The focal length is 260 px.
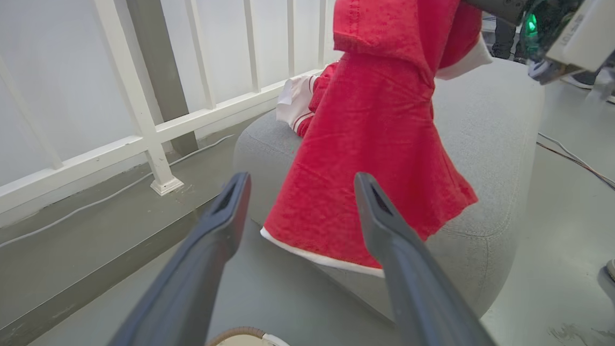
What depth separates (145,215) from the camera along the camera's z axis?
0.69m

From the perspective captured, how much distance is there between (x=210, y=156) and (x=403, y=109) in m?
0.84

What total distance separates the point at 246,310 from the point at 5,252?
2.010 ft

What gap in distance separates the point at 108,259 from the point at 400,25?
0.72 metres

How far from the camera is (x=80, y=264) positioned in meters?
0.56

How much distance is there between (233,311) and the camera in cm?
56.9

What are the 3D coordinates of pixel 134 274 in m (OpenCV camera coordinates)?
(-0.429, 0.254, 0.622)

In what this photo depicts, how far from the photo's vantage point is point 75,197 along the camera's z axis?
734 millimetres

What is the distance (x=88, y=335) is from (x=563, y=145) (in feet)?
6.13

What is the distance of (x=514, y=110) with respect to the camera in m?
0.63

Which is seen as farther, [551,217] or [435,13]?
[551,217]

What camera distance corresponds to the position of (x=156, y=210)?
70.1 centimetres

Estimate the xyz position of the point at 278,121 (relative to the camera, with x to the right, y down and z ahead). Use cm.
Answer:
(-6.3, -11.2, 55.8)

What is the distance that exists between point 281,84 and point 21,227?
0.91 m

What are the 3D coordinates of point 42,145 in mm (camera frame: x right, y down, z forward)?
(-551, -57, 492)

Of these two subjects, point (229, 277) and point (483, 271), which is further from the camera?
point (229, 277)

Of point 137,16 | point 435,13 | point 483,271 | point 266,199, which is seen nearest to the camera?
point 435,13

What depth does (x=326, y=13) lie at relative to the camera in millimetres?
1037

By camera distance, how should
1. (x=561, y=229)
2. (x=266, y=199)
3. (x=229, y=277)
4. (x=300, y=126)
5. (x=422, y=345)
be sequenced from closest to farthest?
(x=422, y=345), (x=300, y=126), (x=266, y=199), (x=229, y=277), (x=561, y=229)

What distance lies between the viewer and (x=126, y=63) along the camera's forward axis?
1.846 ft

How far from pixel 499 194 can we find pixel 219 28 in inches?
40.65

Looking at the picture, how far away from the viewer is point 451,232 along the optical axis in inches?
14.59

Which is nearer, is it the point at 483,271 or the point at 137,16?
the point at 483,271
